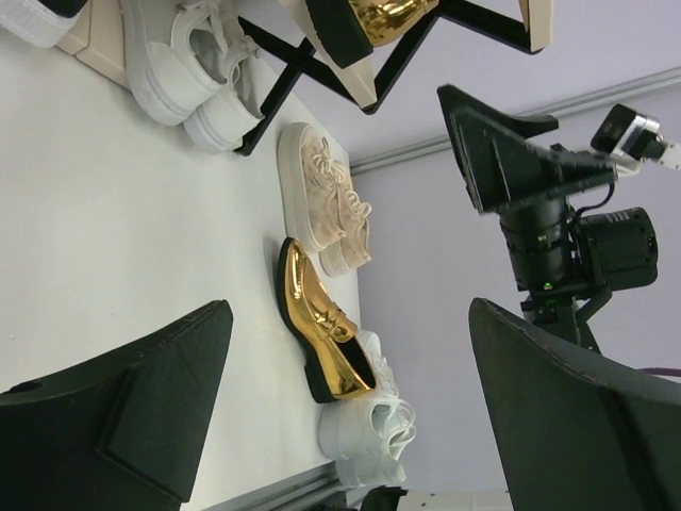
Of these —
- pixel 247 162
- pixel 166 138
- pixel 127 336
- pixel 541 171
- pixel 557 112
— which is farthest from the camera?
pixel 557 112

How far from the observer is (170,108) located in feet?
1.412

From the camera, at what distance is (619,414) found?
6.5 cm

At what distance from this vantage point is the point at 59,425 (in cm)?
6.3

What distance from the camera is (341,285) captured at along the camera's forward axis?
88.7 centimetres

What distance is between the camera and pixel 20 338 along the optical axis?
0.319 m

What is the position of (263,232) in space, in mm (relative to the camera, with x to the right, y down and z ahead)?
(-129, -37, 650)

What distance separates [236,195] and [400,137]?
1.835 feet

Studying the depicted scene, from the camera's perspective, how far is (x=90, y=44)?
393 millimetres

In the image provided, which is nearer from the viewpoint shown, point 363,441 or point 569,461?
point 569,461

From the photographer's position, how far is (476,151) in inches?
12.38

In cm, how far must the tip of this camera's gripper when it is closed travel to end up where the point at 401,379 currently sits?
83.4

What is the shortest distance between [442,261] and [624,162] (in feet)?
2.070

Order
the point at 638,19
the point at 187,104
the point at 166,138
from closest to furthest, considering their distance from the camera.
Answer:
the point at 187,104 < the point at 166,138 < the point at 638,19

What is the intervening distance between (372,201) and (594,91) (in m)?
0.552

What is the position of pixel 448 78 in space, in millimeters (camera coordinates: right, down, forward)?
(208, -362, 840)

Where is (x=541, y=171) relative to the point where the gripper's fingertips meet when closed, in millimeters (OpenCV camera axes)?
(147, -83, 164)

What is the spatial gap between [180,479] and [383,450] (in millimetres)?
618

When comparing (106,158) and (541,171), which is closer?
(541,171)

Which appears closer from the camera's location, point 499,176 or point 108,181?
point 499,176

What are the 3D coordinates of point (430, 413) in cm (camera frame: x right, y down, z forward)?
(18.1, 33.7, 88.9)

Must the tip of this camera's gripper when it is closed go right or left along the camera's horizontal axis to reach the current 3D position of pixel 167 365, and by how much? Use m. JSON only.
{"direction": "left", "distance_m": 0.044}

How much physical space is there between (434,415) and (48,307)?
2.485ft

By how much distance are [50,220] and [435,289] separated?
2.499ft

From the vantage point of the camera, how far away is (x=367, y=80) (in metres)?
0.503

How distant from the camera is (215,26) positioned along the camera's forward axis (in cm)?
44.0

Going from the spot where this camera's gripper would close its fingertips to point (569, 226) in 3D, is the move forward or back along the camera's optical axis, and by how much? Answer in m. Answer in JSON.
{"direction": "forward", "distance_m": 0.223}
